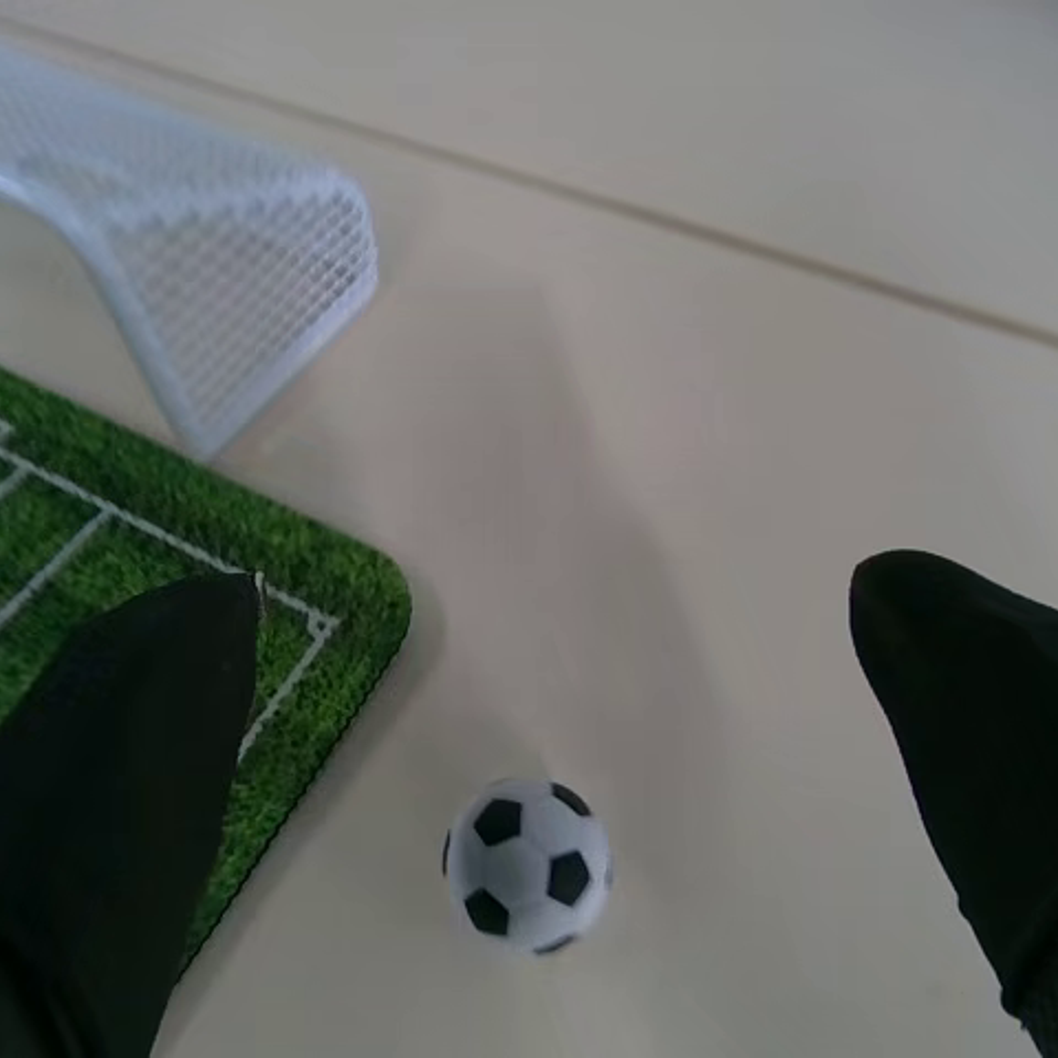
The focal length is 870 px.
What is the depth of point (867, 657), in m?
0.101
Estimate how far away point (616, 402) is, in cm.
19.9
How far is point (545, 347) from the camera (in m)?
0.210
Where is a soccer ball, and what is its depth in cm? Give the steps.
Pixel: (525, 860)
Opposite edges: (472, 807), (592, 927)
Apparent span = √((592 - 472)² + (927 - 807)²) = 170 px
True span ≈ 2.3 cm
Distance from the camera = focal length · true span / apparent span = 870 · 2.3 / 170 = 11.8 cm
